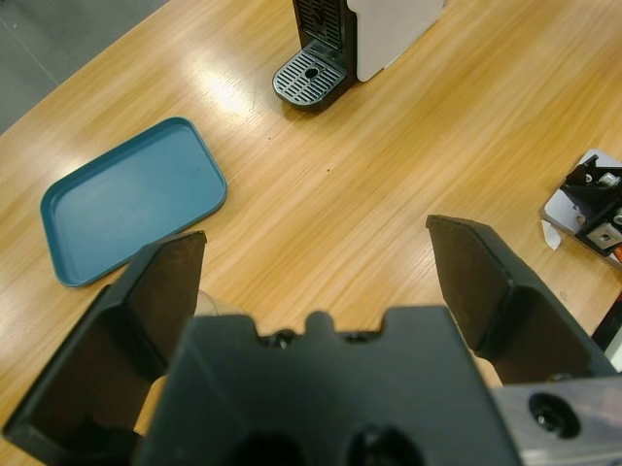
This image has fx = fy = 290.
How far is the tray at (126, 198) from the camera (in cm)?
38.2
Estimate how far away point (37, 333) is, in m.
0.345
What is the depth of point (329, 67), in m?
0.381
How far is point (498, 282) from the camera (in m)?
0.077
